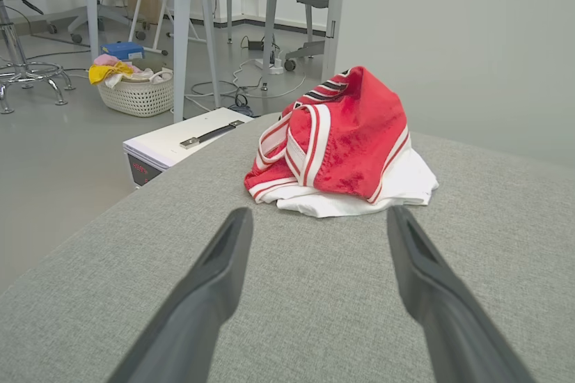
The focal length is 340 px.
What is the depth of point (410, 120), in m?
0.735
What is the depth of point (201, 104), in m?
1.464
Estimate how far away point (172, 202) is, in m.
0.333
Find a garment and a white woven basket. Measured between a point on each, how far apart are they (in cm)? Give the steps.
Garment: pixel (337, 165), depth ≈ 30.9 cm
White woven basket: pixel (140, 99), depth ≈ 125.1 cm
Offset in the image plane ≈ 71.2 cm
Depth offset = 125.1 − 30.9 = 94.2 cm
Distance = √(offset in the image plane² + depth offset²) = √(71.2² + 94.2²) = 118.1 cm
